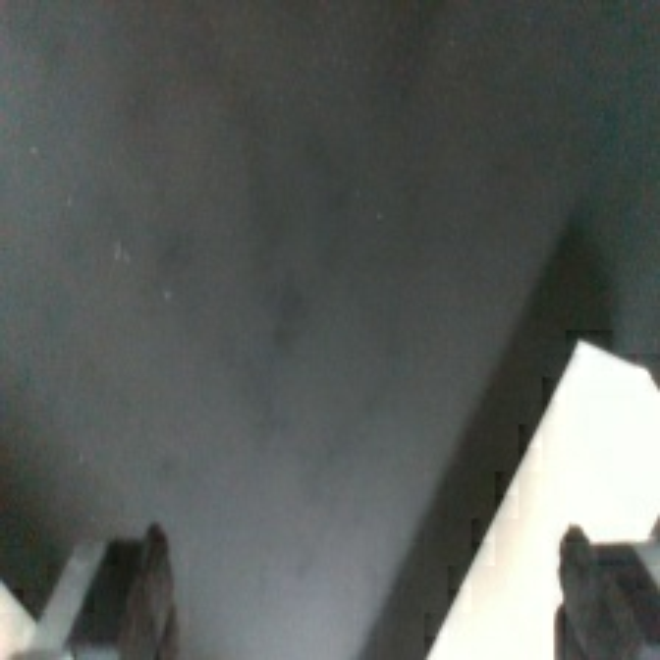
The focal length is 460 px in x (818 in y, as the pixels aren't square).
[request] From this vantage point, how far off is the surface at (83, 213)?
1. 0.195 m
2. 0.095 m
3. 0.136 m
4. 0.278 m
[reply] 3.
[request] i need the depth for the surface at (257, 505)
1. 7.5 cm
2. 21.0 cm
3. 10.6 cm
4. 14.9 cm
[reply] 4.
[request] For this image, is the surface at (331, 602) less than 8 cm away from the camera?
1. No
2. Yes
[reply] 1.
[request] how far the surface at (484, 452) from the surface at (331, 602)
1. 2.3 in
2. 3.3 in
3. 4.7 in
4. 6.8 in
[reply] 1.
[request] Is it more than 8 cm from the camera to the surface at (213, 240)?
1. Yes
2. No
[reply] 1.
